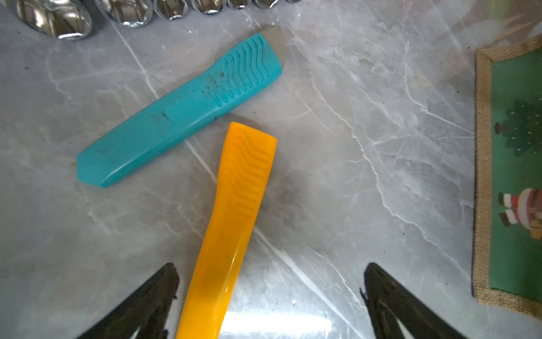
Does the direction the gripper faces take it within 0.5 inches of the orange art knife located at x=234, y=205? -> No.
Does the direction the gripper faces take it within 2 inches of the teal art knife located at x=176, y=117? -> No.
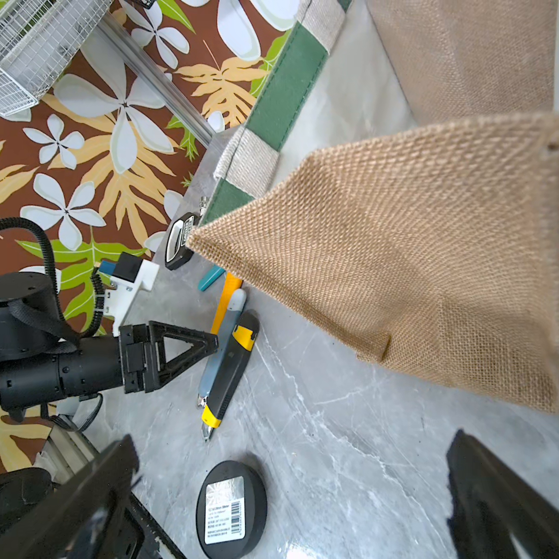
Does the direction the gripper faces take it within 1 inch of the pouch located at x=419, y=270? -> No.
